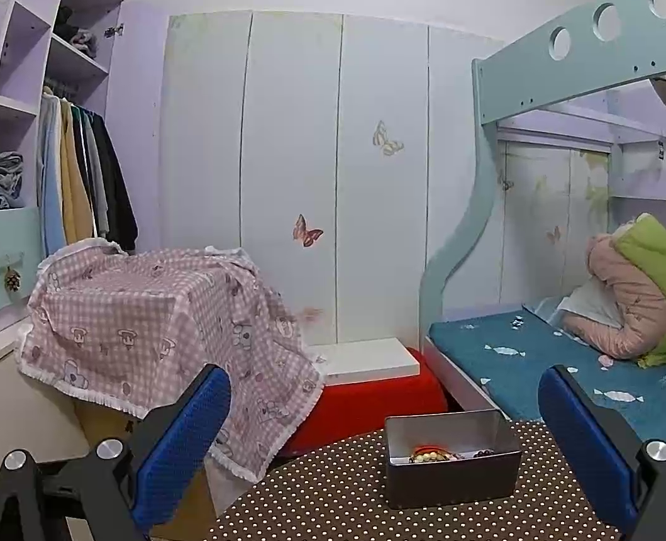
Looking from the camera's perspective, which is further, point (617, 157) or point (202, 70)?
point (617, 157)

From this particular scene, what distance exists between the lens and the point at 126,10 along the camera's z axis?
1.187 meters

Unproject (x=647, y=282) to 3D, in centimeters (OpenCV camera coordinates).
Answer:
(113.1, 5.4, 106.3)

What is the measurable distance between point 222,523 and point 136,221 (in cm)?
132.8

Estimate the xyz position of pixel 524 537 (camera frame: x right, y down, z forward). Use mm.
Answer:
(177, 269, 280)

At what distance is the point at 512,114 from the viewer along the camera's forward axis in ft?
4.206

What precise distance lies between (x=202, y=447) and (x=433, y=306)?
1.664 metres

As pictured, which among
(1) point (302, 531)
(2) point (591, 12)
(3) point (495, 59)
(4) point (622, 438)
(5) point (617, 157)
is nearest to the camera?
(4) point (622, 438)

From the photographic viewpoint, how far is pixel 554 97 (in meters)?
1.017

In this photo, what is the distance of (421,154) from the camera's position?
5.188 ft

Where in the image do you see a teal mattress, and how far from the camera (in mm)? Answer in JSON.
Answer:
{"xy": [605, 377], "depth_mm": 1035}

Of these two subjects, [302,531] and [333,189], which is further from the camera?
[333,189]

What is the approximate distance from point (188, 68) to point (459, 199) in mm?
1318

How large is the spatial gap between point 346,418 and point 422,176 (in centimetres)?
103.8

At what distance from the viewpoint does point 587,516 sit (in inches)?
10.95

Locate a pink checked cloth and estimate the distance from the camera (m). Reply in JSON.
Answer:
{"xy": [158, 321], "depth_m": 0.815}

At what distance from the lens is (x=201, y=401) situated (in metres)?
0.100

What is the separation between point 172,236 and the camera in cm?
150.4

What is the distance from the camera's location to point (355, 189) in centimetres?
157.8

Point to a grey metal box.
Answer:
(452, 460)
